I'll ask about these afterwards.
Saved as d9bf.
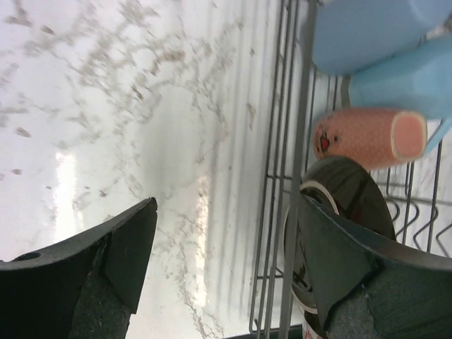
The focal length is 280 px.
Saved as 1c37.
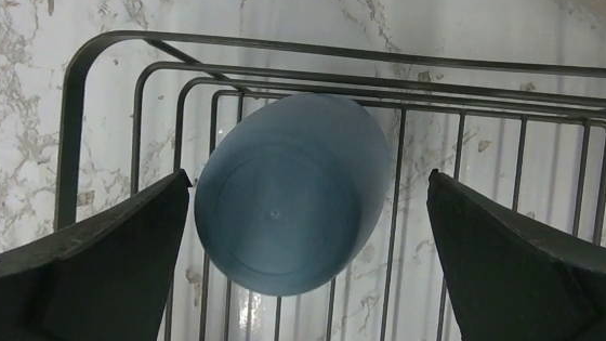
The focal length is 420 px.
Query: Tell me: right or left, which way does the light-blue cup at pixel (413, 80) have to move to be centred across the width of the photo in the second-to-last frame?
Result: Left
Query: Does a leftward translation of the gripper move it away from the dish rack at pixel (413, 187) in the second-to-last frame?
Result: Yes
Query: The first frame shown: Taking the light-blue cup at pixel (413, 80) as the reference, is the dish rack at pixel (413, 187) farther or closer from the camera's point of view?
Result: Farther
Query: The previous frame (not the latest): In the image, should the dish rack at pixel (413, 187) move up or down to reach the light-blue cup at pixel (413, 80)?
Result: Up
